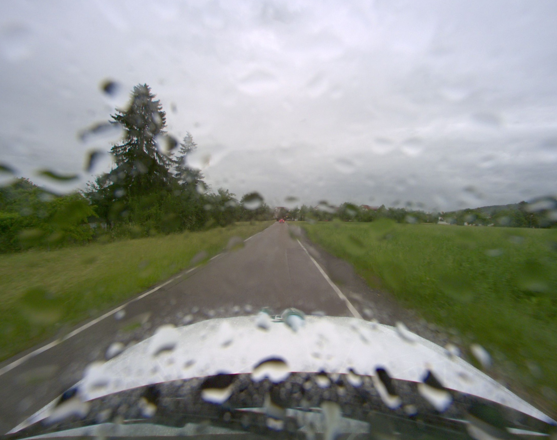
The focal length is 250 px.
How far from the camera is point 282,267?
816 centimetres

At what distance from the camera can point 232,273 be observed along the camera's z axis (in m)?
7.30

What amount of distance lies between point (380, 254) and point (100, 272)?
26.0ft

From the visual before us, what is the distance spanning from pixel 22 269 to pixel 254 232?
23.8m

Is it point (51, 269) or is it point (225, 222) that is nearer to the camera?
point (51, 269)

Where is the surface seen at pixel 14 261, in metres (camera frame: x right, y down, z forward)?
(-9.16, 1.42, 8.60)

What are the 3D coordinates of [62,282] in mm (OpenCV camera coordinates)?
(-4883, 1382, 5618)

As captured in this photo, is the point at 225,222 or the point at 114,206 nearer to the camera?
the point at 114,206

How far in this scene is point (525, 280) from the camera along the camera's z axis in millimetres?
4833

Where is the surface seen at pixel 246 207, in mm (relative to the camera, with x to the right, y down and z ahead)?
(-7952, -3054, 60858)

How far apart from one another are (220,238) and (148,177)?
19764mm

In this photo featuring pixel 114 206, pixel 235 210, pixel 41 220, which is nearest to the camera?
pixel 41 220

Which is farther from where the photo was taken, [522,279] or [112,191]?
[112,191]

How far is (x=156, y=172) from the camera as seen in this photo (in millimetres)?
32127

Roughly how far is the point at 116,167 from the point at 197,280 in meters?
28.7

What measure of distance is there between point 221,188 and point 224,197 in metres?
9.78

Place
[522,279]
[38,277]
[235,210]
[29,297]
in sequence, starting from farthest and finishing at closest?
[235,210] > [38,277] > [522,279] > [29,297]

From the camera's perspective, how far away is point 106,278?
19.3ft

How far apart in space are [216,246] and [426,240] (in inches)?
432

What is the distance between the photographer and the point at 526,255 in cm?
692

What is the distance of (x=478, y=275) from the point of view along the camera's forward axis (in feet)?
17.5

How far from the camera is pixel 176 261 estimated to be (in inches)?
357

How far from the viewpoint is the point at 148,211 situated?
2495 centimetres
